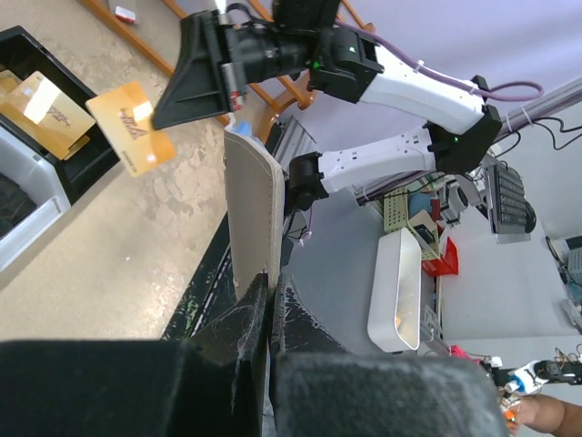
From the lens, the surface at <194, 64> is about 36.5cm away.
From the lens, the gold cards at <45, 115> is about 44.3cm away.
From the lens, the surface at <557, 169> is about 252.2cm away.
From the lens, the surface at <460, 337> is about 285.8cm away.
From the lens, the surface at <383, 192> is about 100.0cm away.
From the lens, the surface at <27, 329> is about 38.3cm away.
